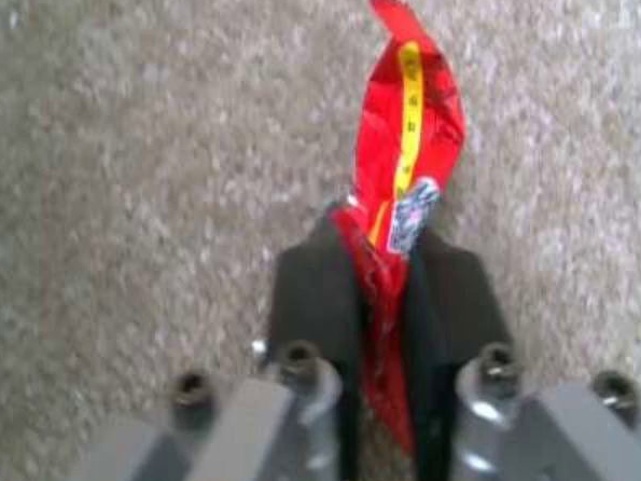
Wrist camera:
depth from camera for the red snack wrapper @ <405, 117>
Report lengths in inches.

4.3 in

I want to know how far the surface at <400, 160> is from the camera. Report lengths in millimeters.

111 mm

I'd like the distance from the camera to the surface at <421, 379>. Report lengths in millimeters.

98 mm

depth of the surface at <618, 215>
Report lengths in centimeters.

14.3 cm

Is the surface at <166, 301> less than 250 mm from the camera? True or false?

True

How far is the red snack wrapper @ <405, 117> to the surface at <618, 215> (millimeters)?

73 mm

